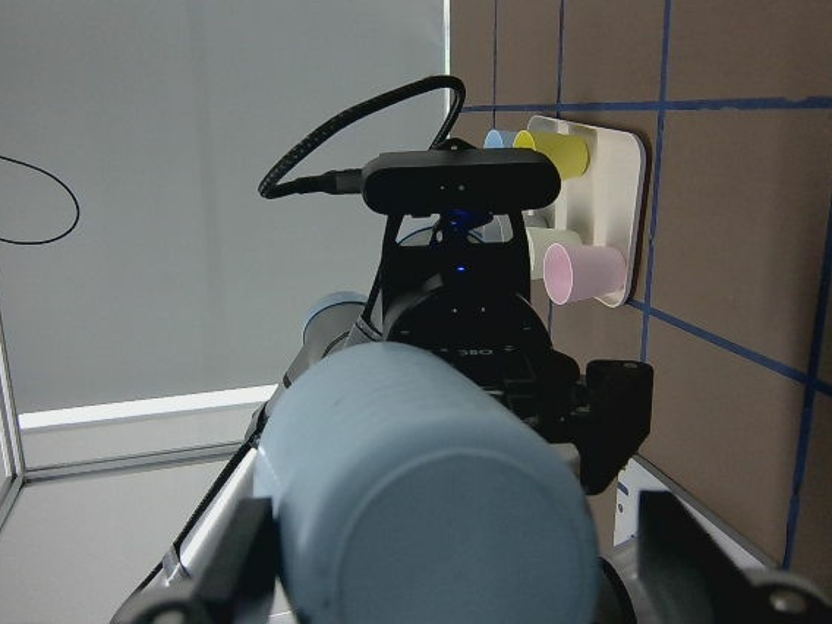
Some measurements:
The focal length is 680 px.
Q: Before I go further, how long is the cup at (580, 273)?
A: Roughly 102 mm at its longest.
